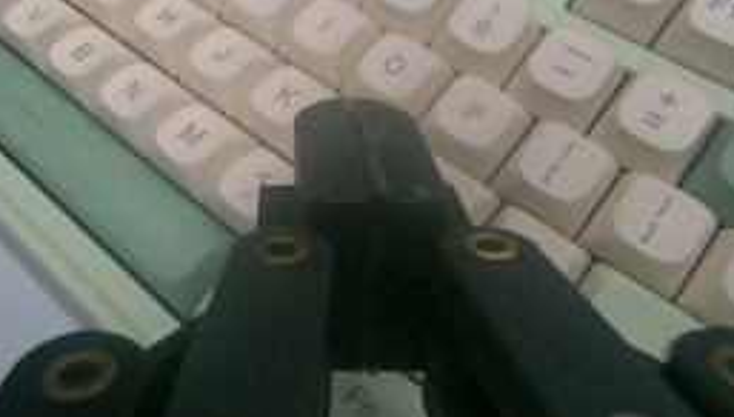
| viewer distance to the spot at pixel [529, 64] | 12.5 centimeters |
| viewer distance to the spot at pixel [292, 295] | 6.6 centimeters |
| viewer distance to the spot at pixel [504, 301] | 6.5 centimeters |
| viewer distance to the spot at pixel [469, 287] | 6.7 centimeters |
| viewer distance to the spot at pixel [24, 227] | 12.7 centimeters |
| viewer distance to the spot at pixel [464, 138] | 12.3 centimeters |
